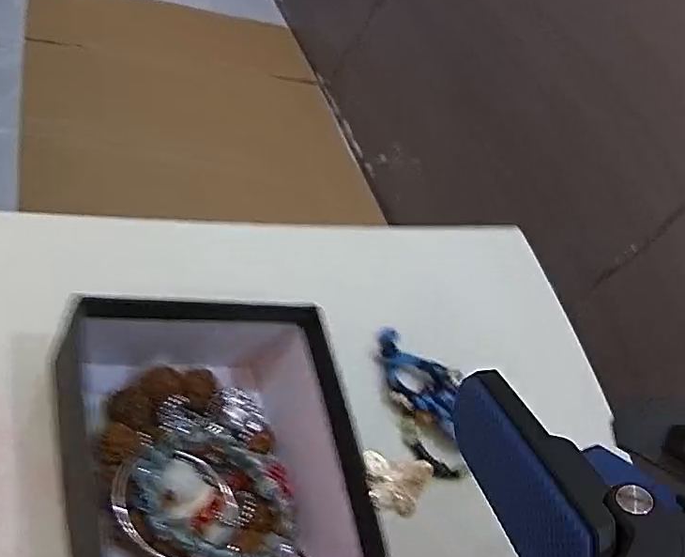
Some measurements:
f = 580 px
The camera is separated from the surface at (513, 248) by 47.1 cm.
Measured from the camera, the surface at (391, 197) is 113.9 cm away.
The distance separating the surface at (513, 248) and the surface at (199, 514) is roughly 34.5 cm.
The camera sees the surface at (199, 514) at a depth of 21.4 cm.
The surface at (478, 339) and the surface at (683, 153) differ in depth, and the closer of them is the surface at (478, 339).
